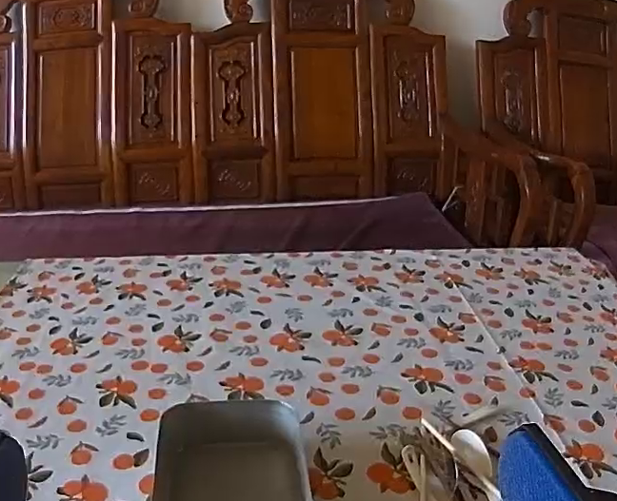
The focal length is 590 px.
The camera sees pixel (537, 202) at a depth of 1.071 m.
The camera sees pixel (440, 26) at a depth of 1.605 m.
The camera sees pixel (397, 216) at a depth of 1.460 m.
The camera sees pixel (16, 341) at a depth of 0.693 m.
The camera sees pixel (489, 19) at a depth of 1.606 m.
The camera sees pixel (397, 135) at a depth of 1.599 m.
